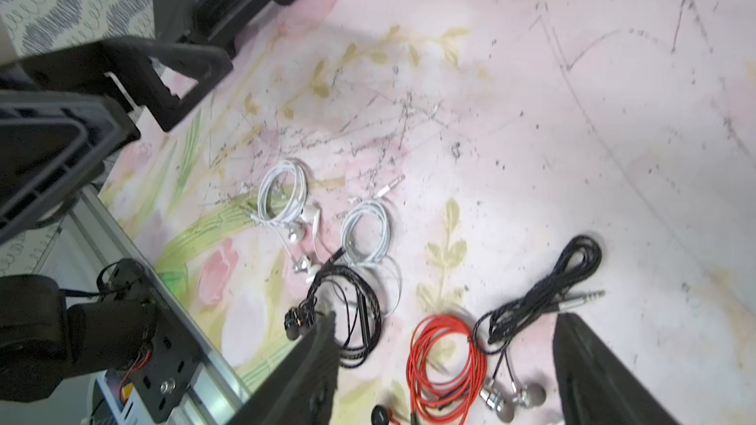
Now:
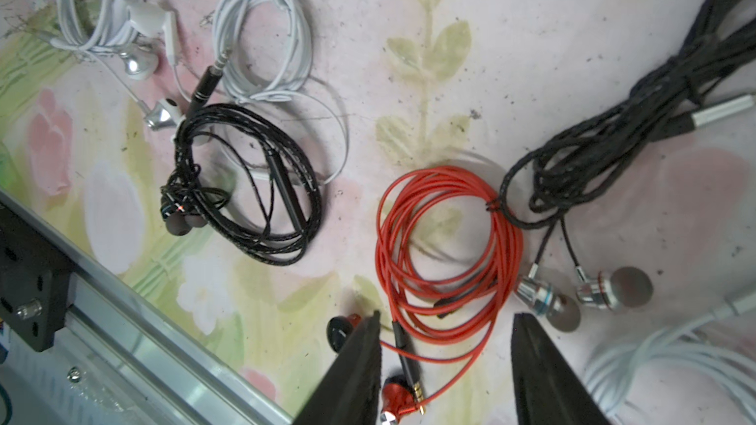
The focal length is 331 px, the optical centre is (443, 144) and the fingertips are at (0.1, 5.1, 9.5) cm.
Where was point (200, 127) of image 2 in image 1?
[327, 276]
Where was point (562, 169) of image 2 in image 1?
[503, 323]
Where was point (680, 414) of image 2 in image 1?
out of view
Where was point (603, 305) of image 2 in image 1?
[523, 406]
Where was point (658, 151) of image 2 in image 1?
[549, 318]
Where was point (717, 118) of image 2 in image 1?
[569, 306]
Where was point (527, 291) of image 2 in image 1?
[485, 395]
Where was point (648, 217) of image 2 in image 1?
[547, 355]
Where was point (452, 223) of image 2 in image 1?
[450, 350]
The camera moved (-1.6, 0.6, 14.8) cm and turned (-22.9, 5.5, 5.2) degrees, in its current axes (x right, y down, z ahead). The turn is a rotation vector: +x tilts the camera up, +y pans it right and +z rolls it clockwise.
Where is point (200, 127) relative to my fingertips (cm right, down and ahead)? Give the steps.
Match in image 1: (327, 276)
Lens distortion: small
With the camera's turn undone = (327, 276) rotated by (22.9, -5.5, -5.2) degrees = (307, 150)
Shift in x = 307 - 200 = 107 px
Pixels from centre = 307 - 443 = -136 px
Depth = (focal length × move right - pixels from centre × move ahead) / shift = (331 × (-1.6) - (-136) × 14.8) / 107 = (-529.6 - (-2012.8)) / 107 = 1483.2 / 107 = 13.9 cm
Right of the camera = (x - centre x) × depth / focal length = (200 - 443) × 13.9 / 331 = -10.2 cm
Down from the camera = (y - centre y) × depth / focal length = (127 - 144) × 13.9 / 331 = -0.7 cm
Offset = (right, down, depth) - fingertips = (-10.2, -0.7, 13.9) - (0.1, 5.1, 9.5) = (-10.3, -5.8, 4.4) cm
Would closing now pinch that exact spot? no
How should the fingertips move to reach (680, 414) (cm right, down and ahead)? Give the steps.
Match in image 1: out of view, so can't triangulate
Estimated depth ≈ 11.5 cm
Right of the camera ≈ 8.3 cm
Down from the camera ≈ 8.8 cm
Offset = (right, down, depth) - fingertips = (8.3, 8.8, 11.5) - (0.1, 5.1, 9.5) = (8.2, 3.7, 2.0) cm
Would closing now pinch that exact spot? no
